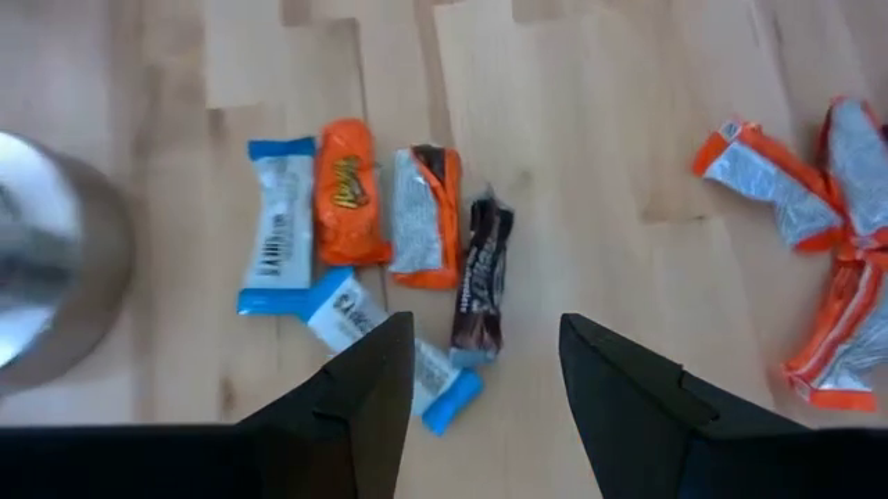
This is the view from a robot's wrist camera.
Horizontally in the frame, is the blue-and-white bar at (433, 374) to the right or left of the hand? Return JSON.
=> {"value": "left"}
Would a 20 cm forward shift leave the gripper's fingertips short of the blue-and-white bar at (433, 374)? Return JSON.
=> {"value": false}
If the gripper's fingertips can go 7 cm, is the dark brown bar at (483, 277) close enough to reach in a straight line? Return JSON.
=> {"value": false}
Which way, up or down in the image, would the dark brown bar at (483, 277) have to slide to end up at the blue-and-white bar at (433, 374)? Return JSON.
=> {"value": "down"}
